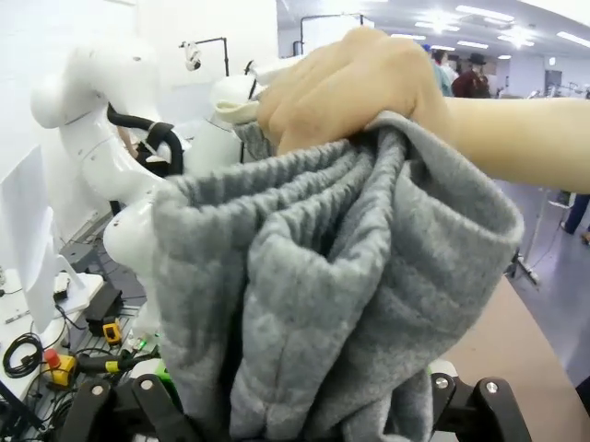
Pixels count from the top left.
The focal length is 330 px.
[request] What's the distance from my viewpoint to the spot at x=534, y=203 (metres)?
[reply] 3.29
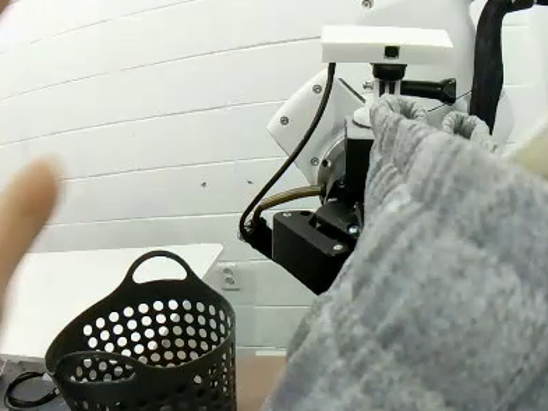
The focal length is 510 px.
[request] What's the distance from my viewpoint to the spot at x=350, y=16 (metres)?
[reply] 1.56
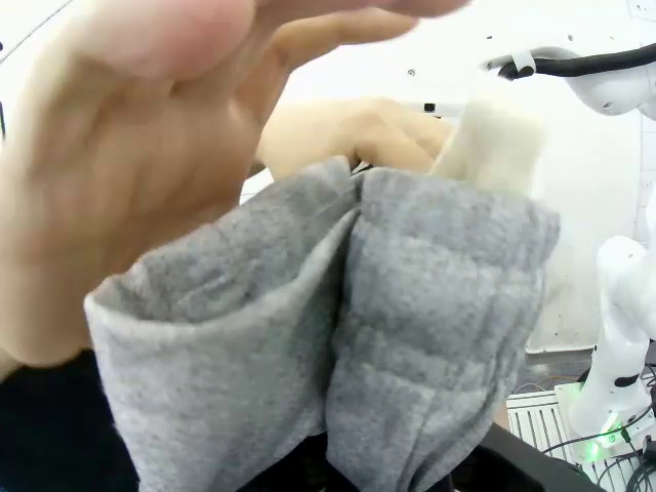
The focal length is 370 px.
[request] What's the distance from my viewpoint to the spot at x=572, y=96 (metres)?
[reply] 1.28
